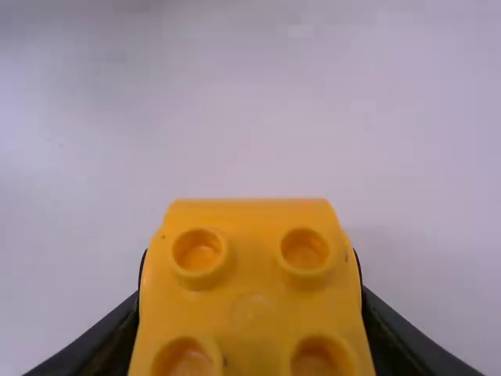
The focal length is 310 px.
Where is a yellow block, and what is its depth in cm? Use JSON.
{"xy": [254, 274], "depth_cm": 7.1}
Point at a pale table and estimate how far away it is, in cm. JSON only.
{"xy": [250, 110], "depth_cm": 16.1}
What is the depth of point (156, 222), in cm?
13.2
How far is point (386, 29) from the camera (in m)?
0.184
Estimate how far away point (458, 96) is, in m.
0.149
